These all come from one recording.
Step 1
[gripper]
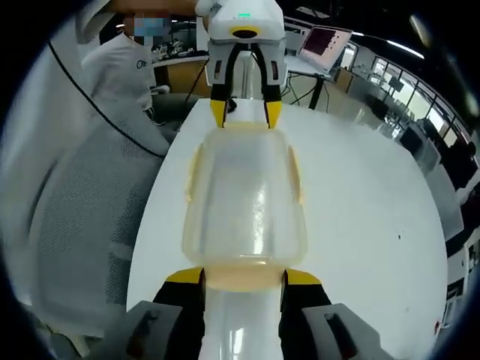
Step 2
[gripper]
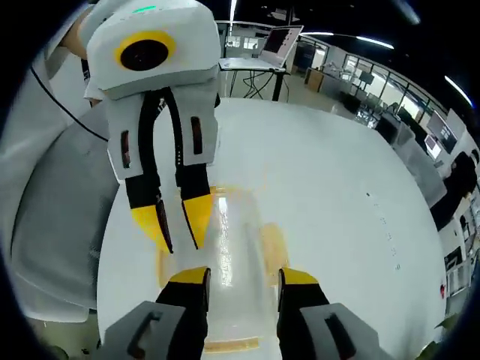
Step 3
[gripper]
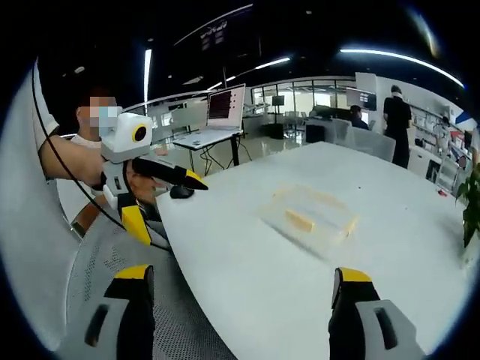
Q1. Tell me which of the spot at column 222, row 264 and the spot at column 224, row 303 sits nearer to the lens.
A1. The spot at column 224, row 303 sits closer.

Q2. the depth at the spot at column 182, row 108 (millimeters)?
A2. The camera is 4911 mm from the spot at column 182, row 108.

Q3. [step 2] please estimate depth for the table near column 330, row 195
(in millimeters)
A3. 293 mm, roughly.

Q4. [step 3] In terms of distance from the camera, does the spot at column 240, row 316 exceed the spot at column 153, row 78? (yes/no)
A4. no

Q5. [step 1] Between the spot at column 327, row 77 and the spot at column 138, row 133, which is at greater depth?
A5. I think the spot at column 327, row 77.

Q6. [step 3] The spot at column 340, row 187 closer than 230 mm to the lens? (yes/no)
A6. no

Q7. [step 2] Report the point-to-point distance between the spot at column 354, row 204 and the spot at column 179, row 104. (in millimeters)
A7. roughly 364 mm

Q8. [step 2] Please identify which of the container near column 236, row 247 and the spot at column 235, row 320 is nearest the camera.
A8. The spot at column 235, row 320 is closest.

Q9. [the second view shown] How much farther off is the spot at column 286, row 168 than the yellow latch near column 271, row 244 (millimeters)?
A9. I'd say 102 mm.

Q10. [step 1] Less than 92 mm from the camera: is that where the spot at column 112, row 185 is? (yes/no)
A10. no

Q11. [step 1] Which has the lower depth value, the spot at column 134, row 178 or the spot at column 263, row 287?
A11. It looks like the spot at column 263, row 287 is nearer.

